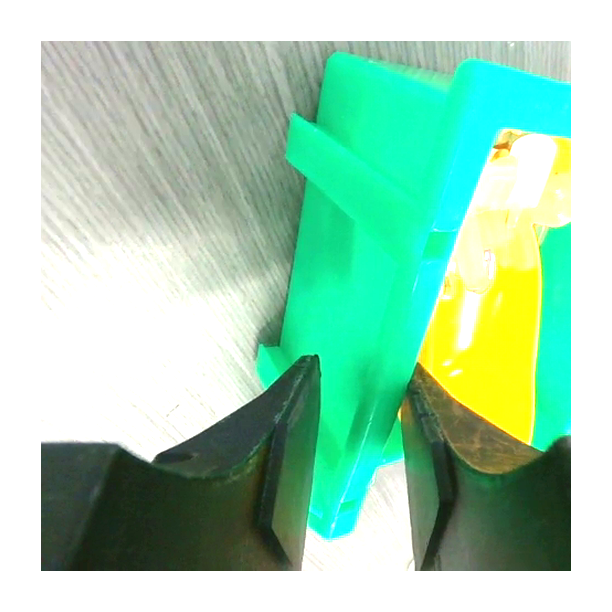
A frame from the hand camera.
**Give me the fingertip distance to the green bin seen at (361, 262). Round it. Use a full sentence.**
The gap from the gripper tips to the green bin seen at (361, 262) is around 4 centimetres.

